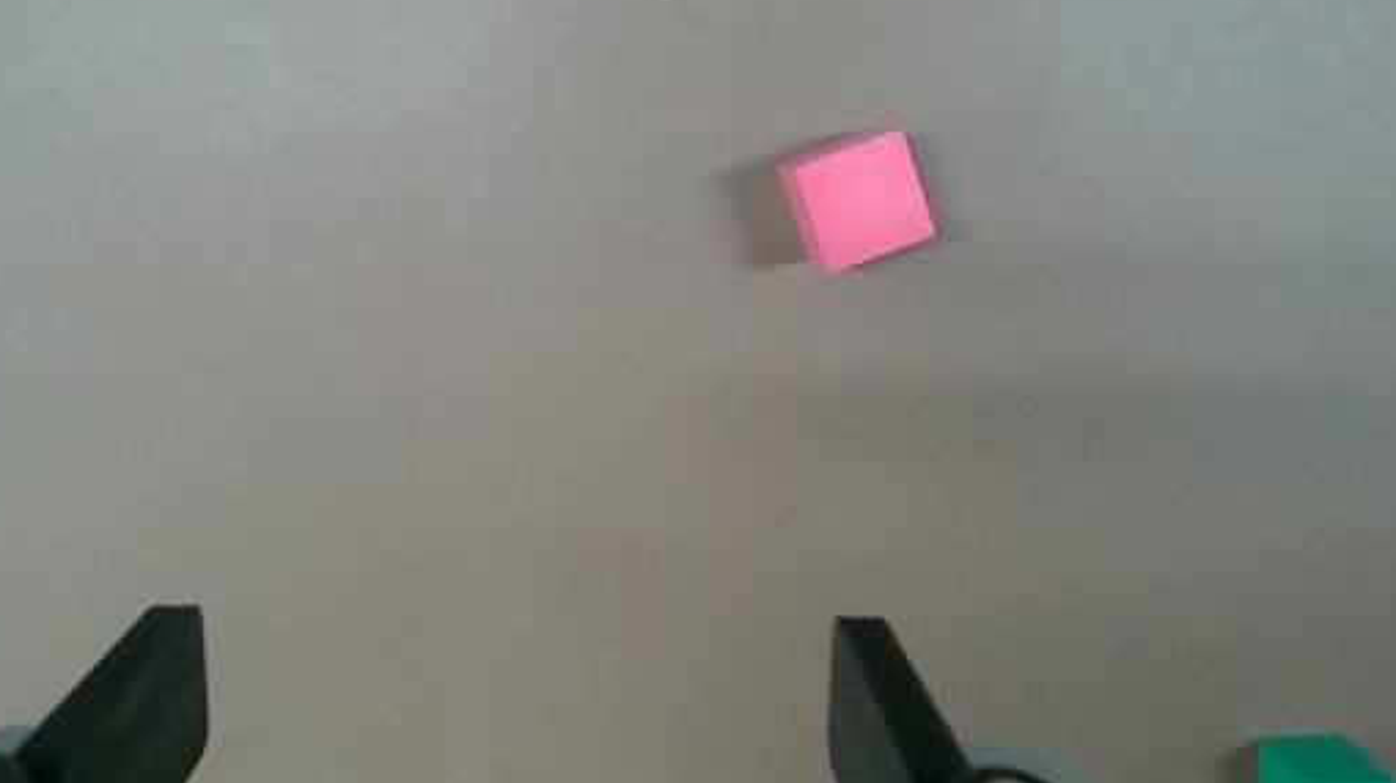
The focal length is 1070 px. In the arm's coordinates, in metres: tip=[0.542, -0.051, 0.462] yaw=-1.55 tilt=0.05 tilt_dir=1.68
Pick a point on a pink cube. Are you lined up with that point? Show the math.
Pink cube: at (853, 199)
Spot straight below the gripper: (610, 307)
Gap right in the picture ≈ 0.130 m
Gap up in the picture ≈ 0.062 m
Picture right, in the arm's axes = (cos(yaw), sin(yaw)) = (cos(-1.55), sin(-1.55)) = (0.021, -1.000)
Picture up, in the arm's axes = (-sin(yaw), cos(yaw)) = (1.000, 0.021)
Move = gap right × picture right + gap up × picture up = 0.130 × (0.021, -1.000) + 0.062 × (1.000, 0.021) = (0.065, -0.129) m
Target = tip + move = (0.542, -0.051) + (0.065, -0.129) = (0.607, -0.180) m
Length of the move = √(0.065² + (-0.129)²) = 0.144 m
Lined up (within 0.02 m)? 0.144 ≥ 0.02, so no
